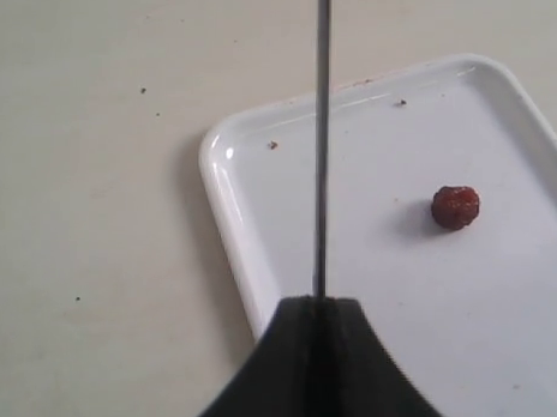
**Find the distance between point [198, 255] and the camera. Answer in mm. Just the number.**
302

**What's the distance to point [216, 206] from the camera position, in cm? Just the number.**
31

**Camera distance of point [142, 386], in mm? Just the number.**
273

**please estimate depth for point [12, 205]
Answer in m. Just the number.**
0.31

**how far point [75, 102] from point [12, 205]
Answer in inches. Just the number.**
3

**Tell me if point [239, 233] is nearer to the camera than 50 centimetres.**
yes

